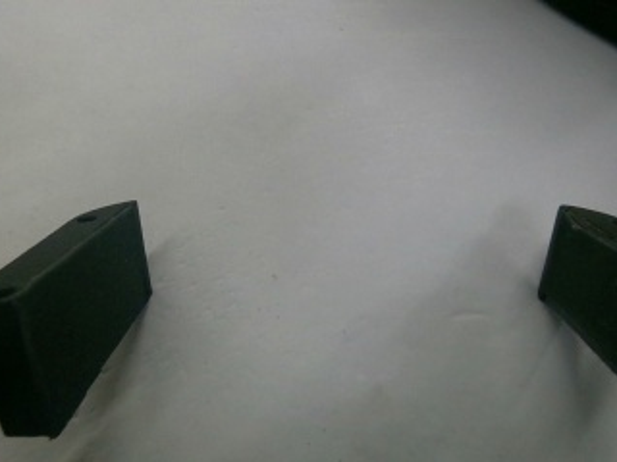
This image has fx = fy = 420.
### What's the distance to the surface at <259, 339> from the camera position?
0.091 metres

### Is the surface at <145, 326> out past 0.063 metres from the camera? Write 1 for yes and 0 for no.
1

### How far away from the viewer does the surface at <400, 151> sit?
0.113 metres

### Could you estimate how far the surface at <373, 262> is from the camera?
0.099 metres

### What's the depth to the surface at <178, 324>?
0.092 metres

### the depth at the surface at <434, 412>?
0.085 metres

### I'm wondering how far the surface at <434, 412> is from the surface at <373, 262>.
0.035 metres

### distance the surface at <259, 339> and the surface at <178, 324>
0.018 metres

